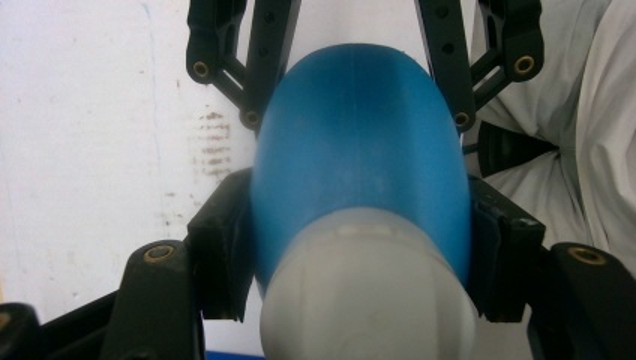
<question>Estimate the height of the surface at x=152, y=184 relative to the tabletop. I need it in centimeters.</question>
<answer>It's 0.0cm up.</answer>
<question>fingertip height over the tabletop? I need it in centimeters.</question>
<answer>The tips are 20.5cm up.</answer>
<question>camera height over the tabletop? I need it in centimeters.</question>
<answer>The camera is at 31.6cm.</answer>
